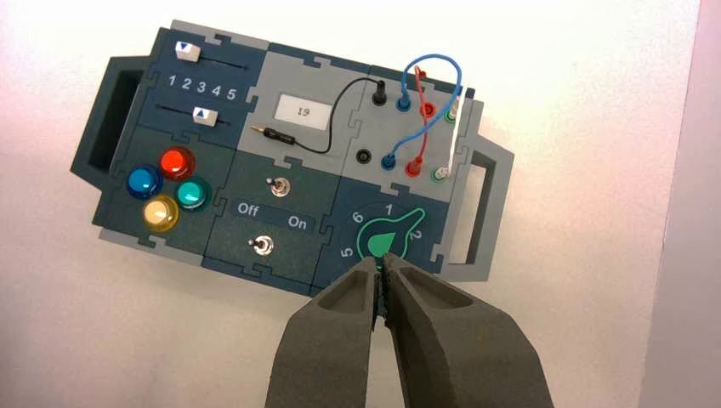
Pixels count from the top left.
the green knob at 386,237 z distance from camera: 29 cm.
depth offset the point at 524,319 relative to the point at 190,58: 6 cm.
the point at 561,265 z distance from camera: 39 cm.
distance from the green knob at 386,237 to the point at 48,199: 41 cm.
measured depth of the point at 560,36: 42 cm.
distant one of the point at 525,61, the point at 363,73: The point at 525,61.
